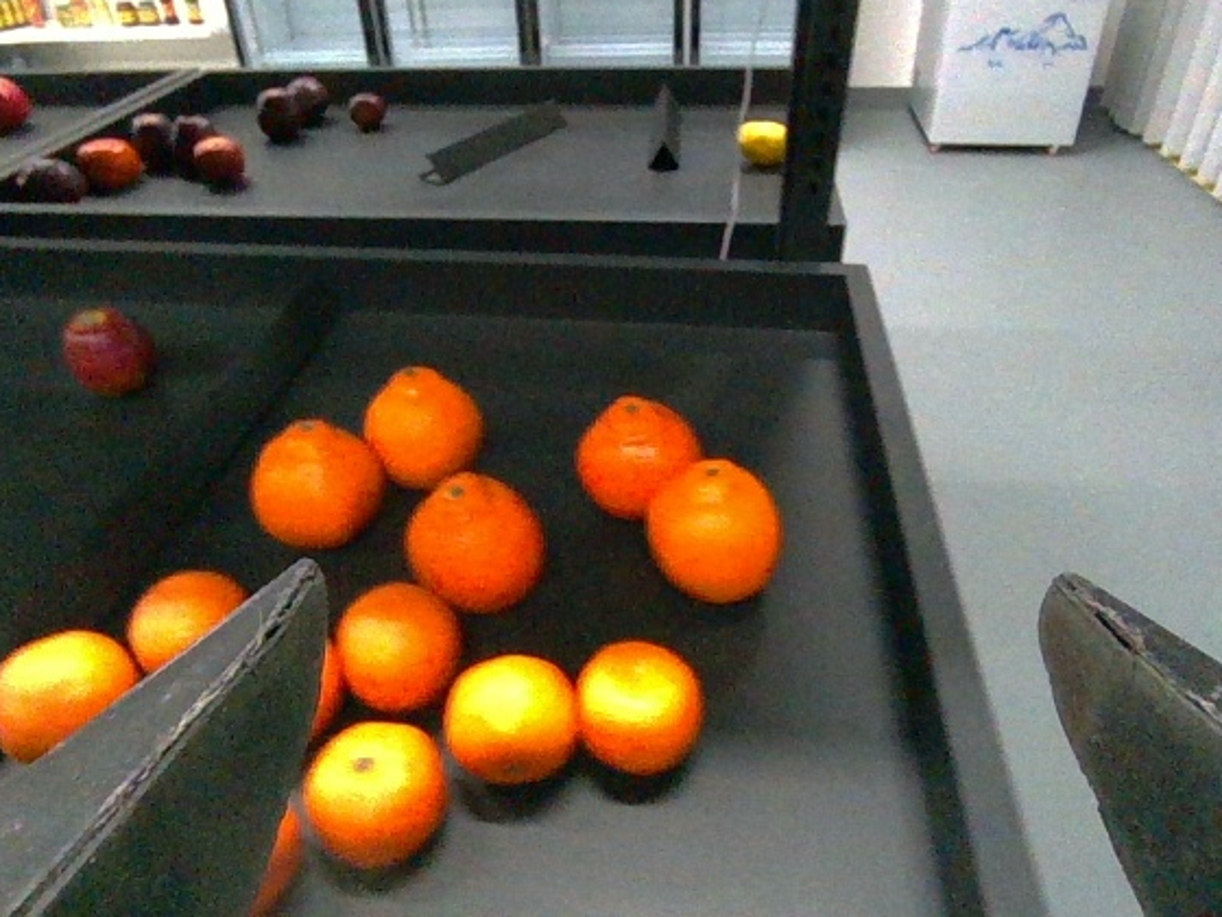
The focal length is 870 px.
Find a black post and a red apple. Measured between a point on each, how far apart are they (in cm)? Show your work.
Black post: pixel (819, 66), depth ≈ 84.3 cm
Red apple: pixel (105, 352), depth ≈ 83.7 cm
Offset in the image plane ≈ 74.7 cm
Depth offset = 84.3 − 83.7 = 0.6 cm
Total distance = √(offset in the image plane² + depth offset²) = √(74.7² + 0.6²) = 74.7 cm
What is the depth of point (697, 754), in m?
0.526
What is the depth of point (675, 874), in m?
0.465
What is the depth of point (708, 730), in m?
0.538
